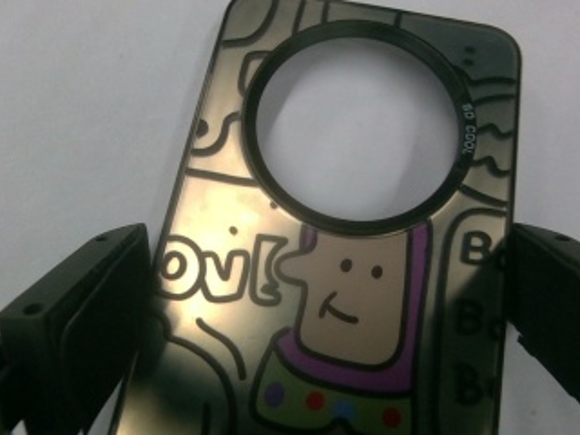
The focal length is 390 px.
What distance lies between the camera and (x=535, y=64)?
0.382ft

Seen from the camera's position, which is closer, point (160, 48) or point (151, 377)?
point (151, 377)

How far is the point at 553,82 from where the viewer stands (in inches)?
4.54

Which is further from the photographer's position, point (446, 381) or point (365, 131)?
point (365, 131)

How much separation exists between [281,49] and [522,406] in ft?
0.336

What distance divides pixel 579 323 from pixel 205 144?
80mm

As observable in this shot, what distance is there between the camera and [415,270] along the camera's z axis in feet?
0.298

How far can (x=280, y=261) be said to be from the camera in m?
0.082

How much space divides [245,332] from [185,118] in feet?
0.212

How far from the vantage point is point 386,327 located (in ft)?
0.286

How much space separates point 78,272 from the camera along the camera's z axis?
6.6 centimetres

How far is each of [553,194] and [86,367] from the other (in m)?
0.119

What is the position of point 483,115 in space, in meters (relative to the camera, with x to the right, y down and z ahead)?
(0.049, -0.026, 0.100)

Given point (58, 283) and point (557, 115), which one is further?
point (557, 115)

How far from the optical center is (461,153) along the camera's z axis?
0.098 m

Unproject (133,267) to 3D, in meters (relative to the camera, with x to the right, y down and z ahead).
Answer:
(-0.030, 0.010, 0.076)

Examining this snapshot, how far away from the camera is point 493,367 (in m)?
0.078

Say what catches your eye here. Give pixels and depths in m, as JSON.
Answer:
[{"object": "case", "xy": [338, 299], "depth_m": 0.087}]
